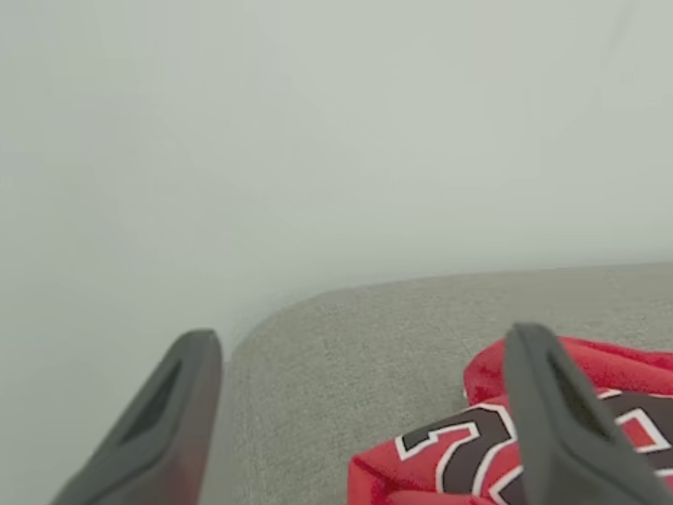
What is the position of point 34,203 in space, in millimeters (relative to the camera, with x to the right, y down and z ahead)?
(-189, -31, 448)

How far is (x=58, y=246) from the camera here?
467 millimetres

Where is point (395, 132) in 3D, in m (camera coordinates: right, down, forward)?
(0.037, -0.074, 0.451)

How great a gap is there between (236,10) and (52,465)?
40.4cm

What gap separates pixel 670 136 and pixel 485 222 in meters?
0.130

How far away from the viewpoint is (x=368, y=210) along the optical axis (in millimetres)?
481

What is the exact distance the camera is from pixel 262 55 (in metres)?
0.414

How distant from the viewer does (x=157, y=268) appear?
48.7 cm

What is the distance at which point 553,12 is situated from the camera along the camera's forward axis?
421 mm

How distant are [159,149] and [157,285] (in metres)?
0.103

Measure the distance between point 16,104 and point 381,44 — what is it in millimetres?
211

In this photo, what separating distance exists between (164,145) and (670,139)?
32.5 cm

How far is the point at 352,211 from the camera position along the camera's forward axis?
0.479m

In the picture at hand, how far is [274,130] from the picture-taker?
1.447 feet

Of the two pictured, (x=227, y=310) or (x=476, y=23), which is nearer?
(x=476, y=23)

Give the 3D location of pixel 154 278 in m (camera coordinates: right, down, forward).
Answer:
(-0.125, 0.017, 0.490)

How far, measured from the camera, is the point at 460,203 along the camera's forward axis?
1.592ft

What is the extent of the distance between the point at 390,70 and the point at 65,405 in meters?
0.352

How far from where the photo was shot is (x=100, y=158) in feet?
1.431
